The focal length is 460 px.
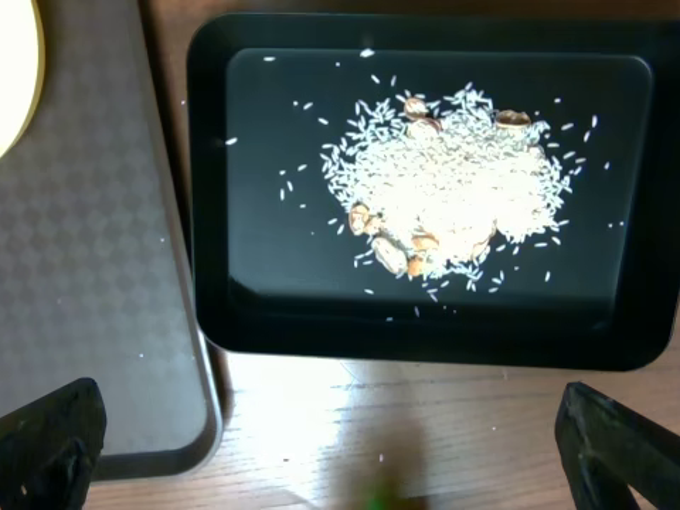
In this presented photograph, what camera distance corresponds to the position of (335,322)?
0.999 ft

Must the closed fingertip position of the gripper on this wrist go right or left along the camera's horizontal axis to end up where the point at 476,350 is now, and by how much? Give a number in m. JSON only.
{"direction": "right", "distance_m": 0.088}

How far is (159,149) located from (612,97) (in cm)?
27.1

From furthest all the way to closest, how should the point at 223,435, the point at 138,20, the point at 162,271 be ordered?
1. the point at 223,435
2. the point at 162,271
3. the point at 138,20

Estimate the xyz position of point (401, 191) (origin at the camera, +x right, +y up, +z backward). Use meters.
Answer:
(0.038, 0.039, -0.284)

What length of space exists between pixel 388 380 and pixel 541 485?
0.452ft

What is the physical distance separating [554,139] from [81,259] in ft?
1.018

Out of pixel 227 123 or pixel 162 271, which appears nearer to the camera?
pixel 227 123

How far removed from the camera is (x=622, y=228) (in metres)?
0.287

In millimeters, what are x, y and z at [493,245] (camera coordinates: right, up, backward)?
(96, 6, -290)

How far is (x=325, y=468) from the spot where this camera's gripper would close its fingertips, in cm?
26.9

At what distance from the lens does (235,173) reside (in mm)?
286

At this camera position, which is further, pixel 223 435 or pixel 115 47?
pixel 223 435

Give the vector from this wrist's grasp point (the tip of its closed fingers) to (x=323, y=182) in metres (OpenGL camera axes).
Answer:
(-0.007, 0.080, -0.190)

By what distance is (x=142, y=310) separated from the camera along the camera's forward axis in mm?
309

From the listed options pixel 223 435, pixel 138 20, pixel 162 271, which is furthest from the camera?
pixel 223 435

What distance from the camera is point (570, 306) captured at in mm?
300

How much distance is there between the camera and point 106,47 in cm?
27.1

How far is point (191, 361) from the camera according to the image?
1.040ft

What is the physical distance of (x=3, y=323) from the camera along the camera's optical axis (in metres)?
0.314

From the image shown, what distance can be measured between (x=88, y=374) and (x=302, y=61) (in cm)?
26.0

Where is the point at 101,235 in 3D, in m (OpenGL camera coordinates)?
(-0.158, 0.013, -0.298)

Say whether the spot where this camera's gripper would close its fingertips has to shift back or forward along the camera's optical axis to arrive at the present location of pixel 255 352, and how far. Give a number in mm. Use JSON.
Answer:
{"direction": "forward", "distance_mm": 183}

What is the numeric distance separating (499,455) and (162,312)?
0.256 metres

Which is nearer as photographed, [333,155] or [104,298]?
[333,155]

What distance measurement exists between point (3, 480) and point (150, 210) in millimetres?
243

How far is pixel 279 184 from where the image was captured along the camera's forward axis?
0.287m
